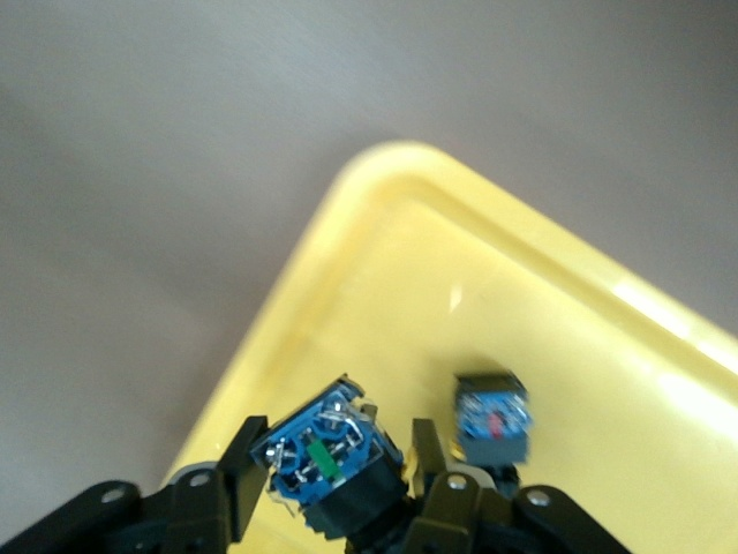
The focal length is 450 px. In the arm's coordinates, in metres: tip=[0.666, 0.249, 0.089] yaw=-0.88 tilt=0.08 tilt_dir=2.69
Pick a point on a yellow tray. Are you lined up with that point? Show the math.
Yellow tray: pixel (423, 276)
Going straight down, the gripper lands at: (342, 441)
Offset right in the image ~ 0.034 m
Offset up in the image ~ 0.049 m
Image right, in the arm's axes = (cos(yaw), sin(yaw)) = (cos(-0.88), sin(-0.88)) = (0.637, -0.771)
Image up, in the arm's axes = (-sin(yaw), cos(yaw)) = (0.771, 0.637)
Move = offset right * image right + offset up * image up = 0.034 * (0.637, -0.771) + 0.049 * (0.771, 0.637) = (0.059, 0.005) m
Target = tip + move = (0.666, 0.249) + (0.059, 0.005) = (0.725, 0.254) m
Distance to move = sqrt(0.059**2 + 0.005**2) = 0.059 m
Lined up (within 0.02 m)? 0.059 >= 0.02, so no
